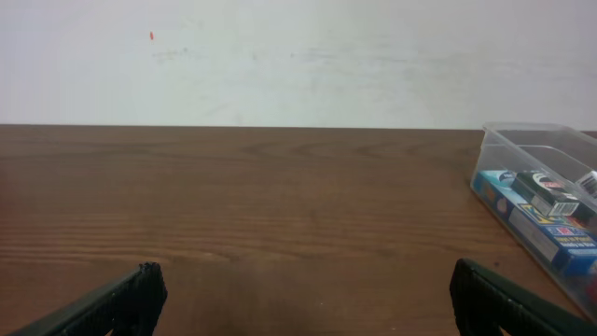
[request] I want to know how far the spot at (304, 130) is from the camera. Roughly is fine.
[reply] Roughly 617 millimetres
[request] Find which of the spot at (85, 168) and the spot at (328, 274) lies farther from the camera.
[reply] The spot at (85, 168)
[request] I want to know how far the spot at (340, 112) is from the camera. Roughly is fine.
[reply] Roughly 616 millimetres
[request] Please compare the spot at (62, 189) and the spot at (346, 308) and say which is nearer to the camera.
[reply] The spot at (346, 308)
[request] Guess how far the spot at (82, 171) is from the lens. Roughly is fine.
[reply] Roughly 453 millimetres
